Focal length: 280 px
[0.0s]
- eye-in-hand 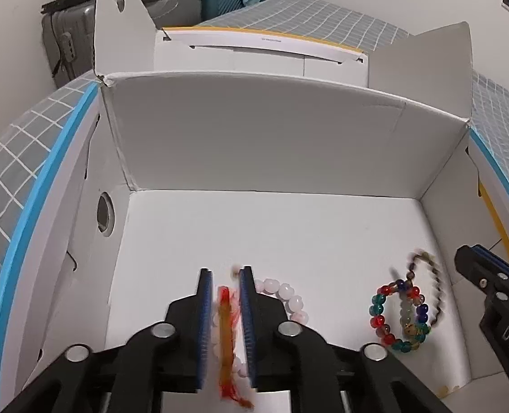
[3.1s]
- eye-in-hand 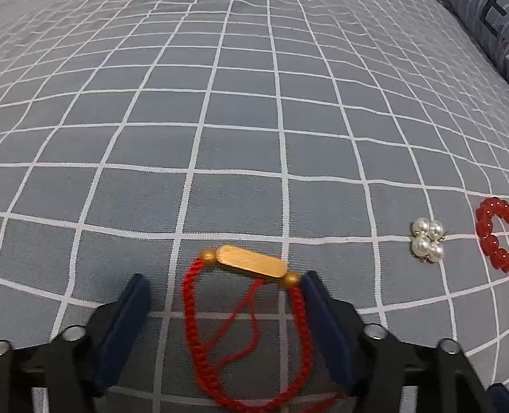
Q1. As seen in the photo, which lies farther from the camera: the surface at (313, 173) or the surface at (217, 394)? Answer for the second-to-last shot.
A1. The surface at (313, 173)

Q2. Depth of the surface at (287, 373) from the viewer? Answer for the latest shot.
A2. 9.6 cm

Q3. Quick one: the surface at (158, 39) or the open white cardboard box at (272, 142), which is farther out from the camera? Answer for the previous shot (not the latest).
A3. The surface at (158, 39)

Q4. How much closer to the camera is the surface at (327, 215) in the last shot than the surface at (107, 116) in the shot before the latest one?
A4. 3.7 cm

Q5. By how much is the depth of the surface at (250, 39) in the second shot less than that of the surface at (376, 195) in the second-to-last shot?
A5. 4.6 cm

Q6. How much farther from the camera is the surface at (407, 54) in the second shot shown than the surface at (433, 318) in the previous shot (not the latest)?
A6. 10.1 cm

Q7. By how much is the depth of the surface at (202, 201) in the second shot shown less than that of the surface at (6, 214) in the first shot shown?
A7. 7.5 cm

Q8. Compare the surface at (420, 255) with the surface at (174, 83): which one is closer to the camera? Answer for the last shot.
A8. The surface at (420, 255)

